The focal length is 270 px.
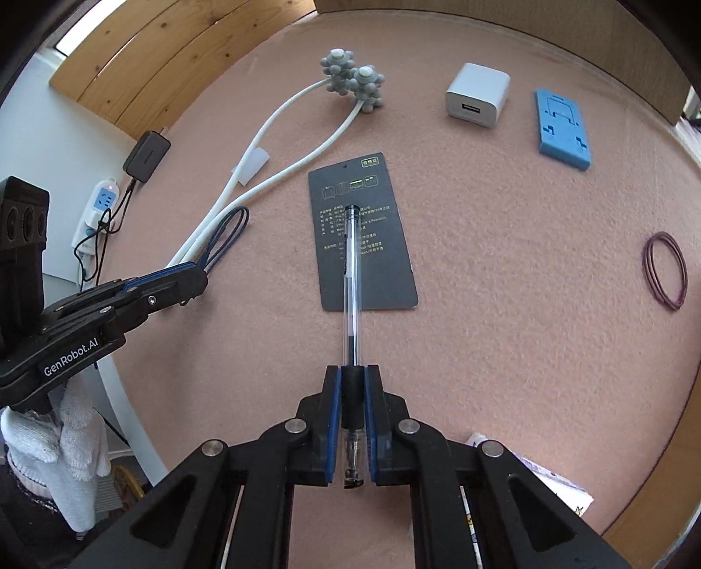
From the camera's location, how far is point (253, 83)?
8.86 inches

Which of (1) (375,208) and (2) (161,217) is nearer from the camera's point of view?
(1) (375,208)

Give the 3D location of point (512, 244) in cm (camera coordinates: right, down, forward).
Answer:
(8.1, -3.0, 11.8)

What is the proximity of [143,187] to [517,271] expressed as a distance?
0.419 meters

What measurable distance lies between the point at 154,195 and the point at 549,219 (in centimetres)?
37.3

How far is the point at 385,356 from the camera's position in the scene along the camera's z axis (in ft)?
0.422

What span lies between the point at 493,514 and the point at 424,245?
12.0 centimetres

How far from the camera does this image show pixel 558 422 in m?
0.094

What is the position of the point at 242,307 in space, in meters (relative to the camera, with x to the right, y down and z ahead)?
(-0.069, 0.002, 0.161)

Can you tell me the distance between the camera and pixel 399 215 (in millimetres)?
139

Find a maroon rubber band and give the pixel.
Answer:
(666,272)

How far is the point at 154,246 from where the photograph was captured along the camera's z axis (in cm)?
21.3

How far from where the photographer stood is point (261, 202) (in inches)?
6.80

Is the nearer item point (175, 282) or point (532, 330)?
point (532, 330)

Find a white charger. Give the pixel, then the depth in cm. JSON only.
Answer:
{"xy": [478, 94], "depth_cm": 11.4}

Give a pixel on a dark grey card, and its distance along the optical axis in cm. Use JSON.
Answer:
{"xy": [377, 210], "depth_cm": 14.1}

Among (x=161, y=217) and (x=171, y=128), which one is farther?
(x=171, y=128)

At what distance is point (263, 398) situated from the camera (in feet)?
0.477

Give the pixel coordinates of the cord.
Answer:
[228,232]

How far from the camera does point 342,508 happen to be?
119mm

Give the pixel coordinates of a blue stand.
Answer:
[563, 129]

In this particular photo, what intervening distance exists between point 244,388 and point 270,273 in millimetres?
72

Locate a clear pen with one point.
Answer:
(352, 272)
